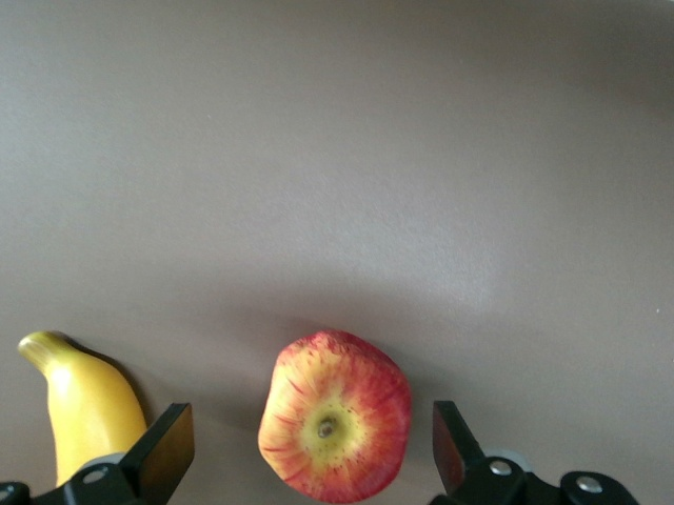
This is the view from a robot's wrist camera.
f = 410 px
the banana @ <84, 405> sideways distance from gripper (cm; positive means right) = -12
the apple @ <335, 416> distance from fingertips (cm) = 1
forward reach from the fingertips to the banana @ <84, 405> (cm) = 4
